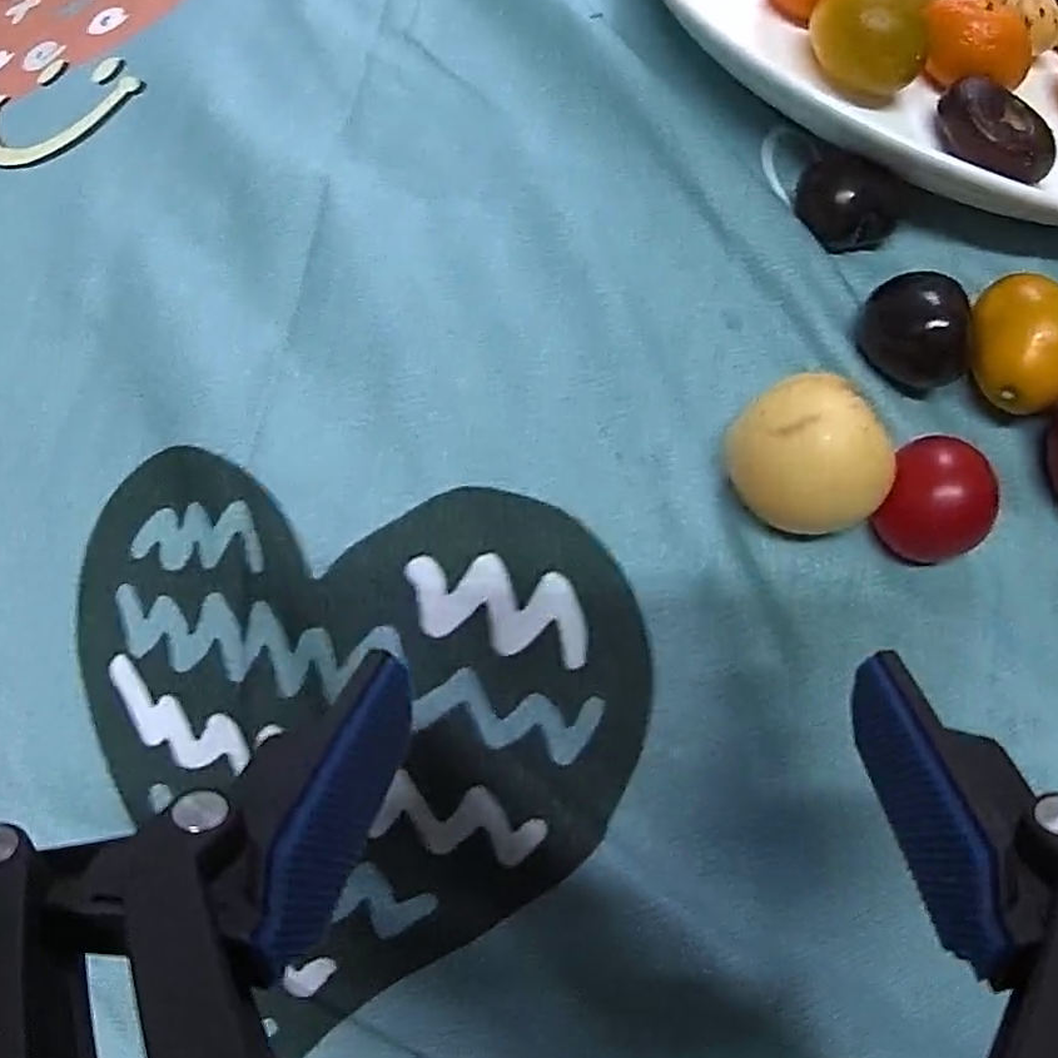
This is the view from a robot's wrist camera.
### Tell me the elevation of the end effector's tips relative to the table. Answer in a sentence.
The fingertips are 4 cm off the table.

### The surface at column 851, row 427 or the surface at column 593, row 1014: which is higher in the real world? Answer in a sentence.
The one that's higher is the surface at column 851, row 427.

